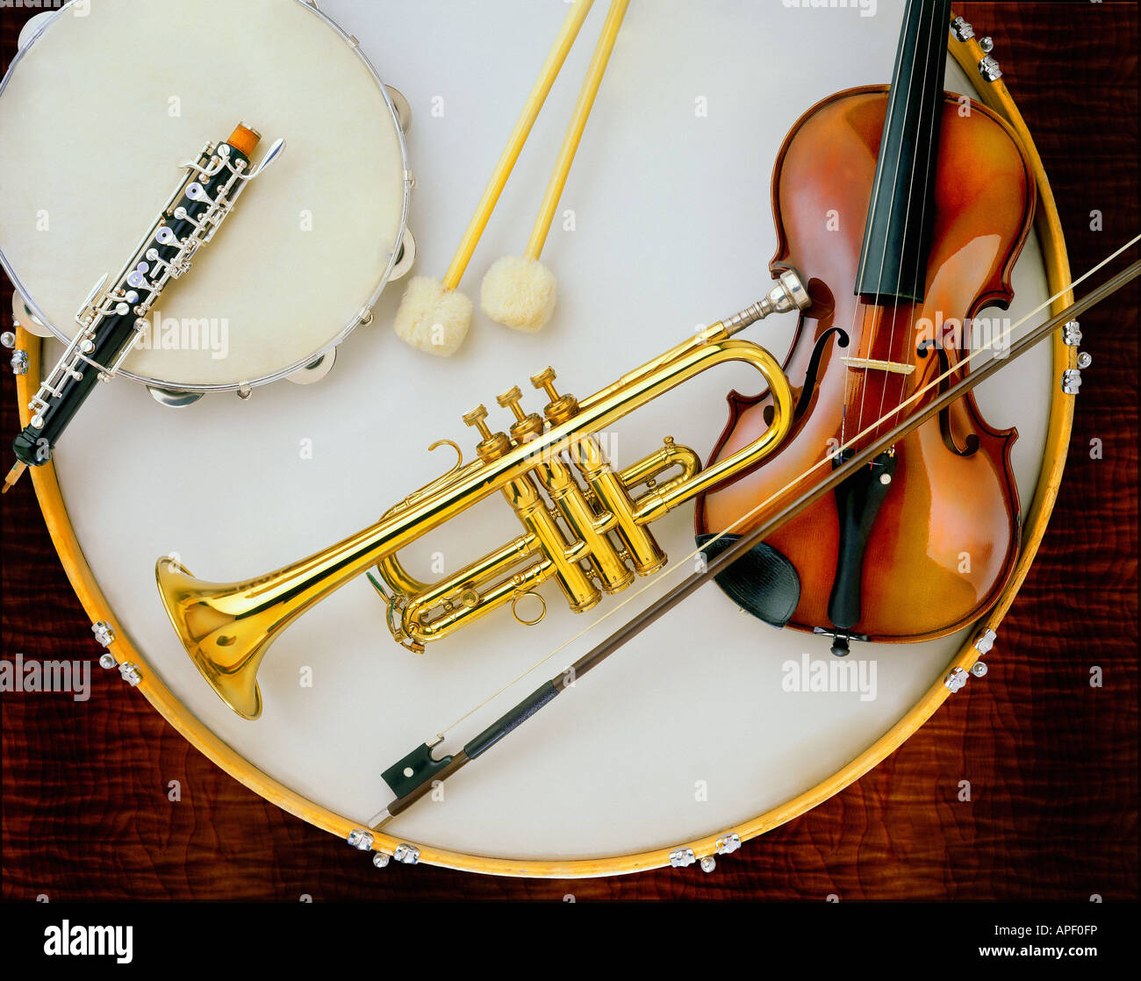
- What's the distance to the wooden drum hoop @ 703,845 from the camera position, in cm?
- ~71.9 cm
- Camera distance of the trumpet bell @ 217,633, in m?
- ~0.700 m
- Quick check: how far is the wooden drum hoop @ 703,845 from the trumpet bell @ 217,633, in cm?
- ~35.4 cm
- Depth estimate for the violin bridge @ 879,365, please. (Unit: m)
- ~0.677 m
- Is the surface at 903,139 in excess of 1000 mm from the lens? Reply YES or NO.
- NO
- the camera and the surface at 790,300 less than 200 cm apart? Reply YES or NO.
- YES
